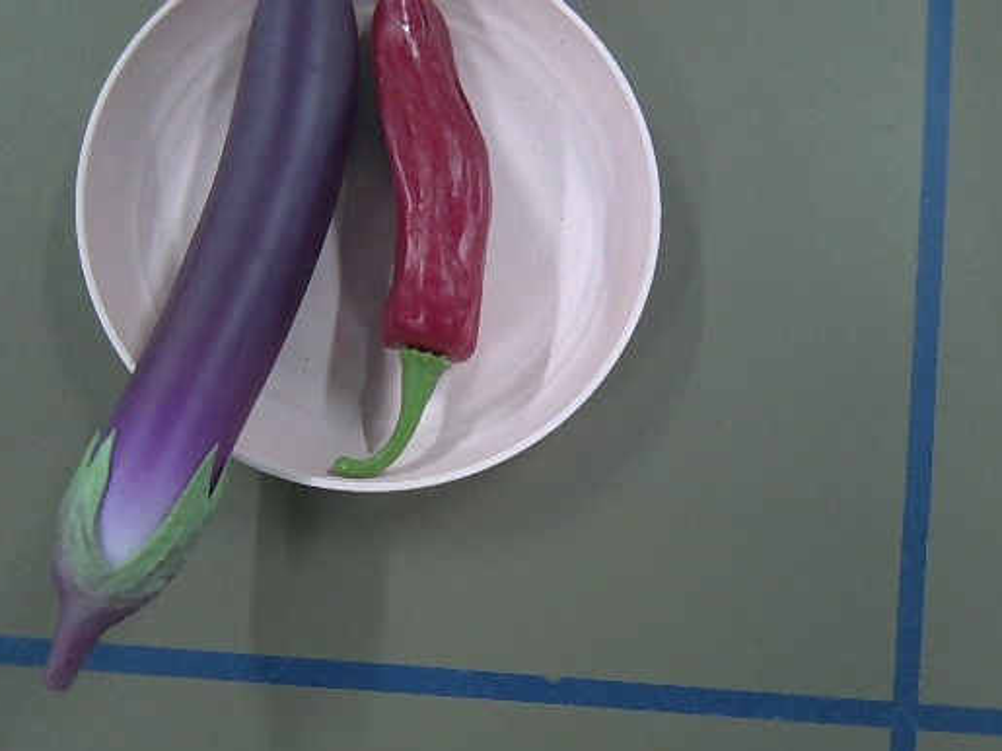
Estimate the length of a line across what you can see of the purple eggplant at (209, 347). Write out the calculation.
Physical size ≈ 3.6 cm
Opposite edges: (156, 326), (268, 370)
Size in the image = √((268 − 156)² + (370 − 326)²) = 120 px
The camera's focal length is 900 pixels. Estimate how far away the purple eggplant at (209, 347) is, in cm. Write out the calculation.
Depth = focal length × physical size ÷ size in the image = 900 × 3.6 ÷ 120 = 27.0 cm
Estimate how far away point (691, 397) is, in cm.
34.3
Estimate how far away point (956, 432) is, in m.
0.35
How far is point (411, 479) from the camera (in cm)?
30.7
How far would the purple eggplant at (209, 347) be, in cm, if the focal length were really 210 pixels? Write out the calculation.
Depth = focal length × physical size ÷ size in the image = 210 × 3.6 ÷ 120 = 6.3 cm
